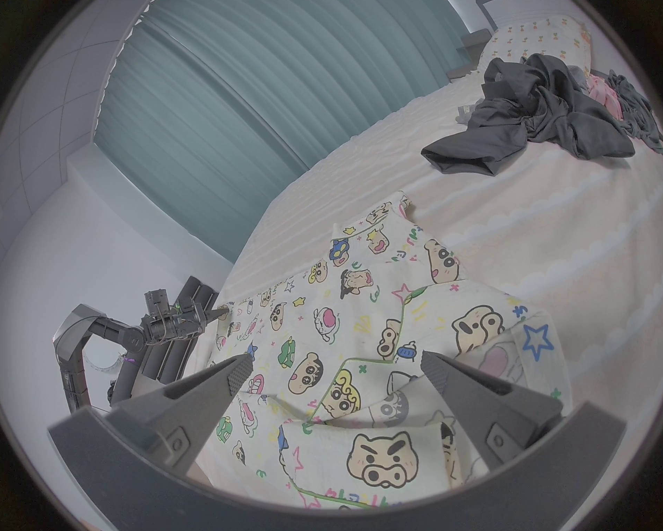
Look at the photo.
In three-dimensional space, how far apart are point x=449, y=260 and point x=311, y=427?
Straight line: 20 centimetres.

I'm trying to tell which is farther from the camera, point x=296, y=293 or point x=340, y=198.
Looks like point x=340, y=198.

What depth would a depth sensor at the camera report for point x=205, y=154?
Approximately 124 centimetres.

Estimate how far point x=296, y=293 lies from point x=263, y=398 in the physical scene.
~17 centimetres

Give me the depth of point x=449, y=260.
Roughly 15 centimetres from the viewpoint.

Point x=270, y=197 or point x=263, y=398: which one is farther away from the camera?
Point x=270, y=197 is further away.

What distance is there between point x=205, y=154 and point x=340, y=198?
Best guess: 162 centimetres.

